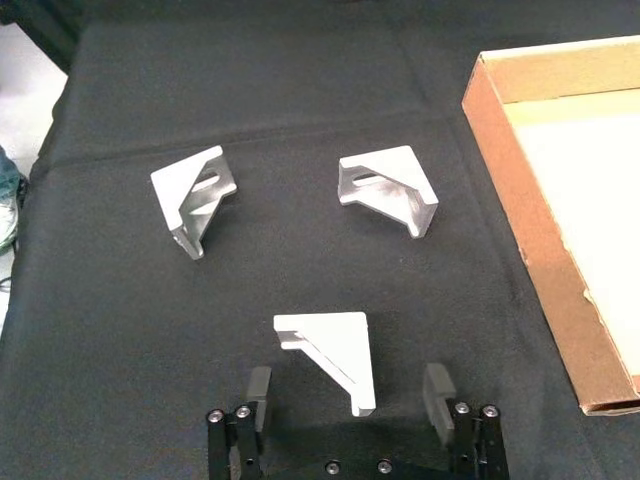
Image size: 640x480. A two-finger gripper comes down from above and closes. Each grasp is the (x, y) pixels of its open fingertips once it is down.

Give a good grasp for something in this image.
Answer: [[312, 448], [369, 284]]

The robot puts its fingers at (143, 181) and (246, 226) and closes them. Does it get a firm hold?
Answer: Yes

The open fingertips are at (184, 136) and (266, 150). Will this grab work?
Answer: No

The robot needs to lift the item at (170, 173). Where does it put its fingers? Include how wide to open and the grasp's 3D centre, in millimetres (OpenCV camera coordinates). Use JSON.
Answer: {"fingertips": [[154, 195], [226, 217]], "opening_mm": 47, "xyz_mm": [-74, -20, 224]}

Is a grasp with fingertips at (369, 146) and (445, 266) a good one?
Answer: Yes

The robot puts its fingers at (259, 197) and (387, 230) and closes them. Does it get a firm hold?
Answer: No

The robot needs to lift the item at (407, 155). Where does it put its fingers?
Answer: [[316, 194], [447, 223]]

